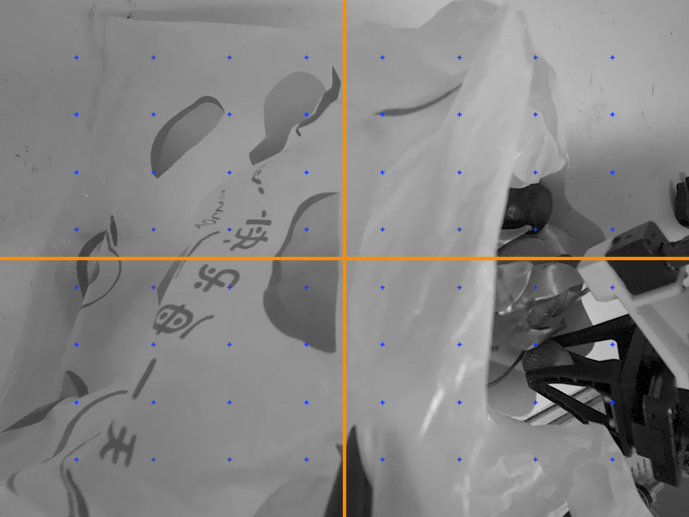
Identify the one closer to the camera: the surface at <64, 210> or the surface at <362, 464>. The surface at <362, 464>.
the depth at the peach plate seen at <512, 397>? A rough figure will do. 31cm.
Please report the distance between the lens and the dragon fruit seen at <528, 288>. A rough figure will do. 28cm.
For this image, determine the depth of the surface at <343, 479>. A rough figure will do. 7cm.
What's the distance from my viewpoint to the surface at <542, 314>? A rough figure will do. 29cm.
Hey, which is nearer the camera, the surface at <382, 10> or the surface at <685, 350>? The surface at <685, 350>.
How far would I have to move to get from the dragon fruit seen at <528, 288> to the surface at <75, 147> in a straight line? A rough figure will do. 37cm.
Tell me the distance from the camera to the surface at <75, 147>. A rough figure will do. 28cm.
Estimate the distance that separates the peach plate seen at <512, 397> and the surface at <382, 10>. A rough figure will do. 38cm.
